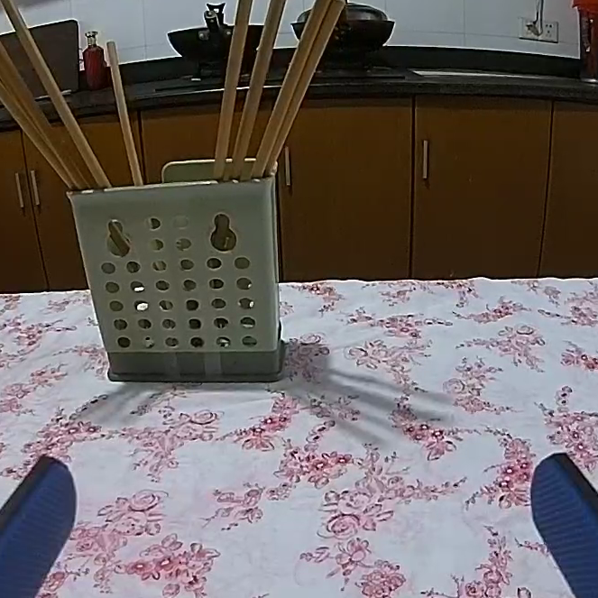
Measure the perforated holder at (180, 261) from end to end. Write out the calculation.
Physical size ~ 15.5 cm
Opposite edges: (171, 163), (182, 380)
Apparent size = sqrt((182 - 171)**2 + (380 - 163)**2) = 217 px
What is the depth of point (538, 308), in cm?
47.6
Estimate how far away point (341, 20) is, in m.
1.479
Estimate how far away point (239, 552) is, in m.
0.249
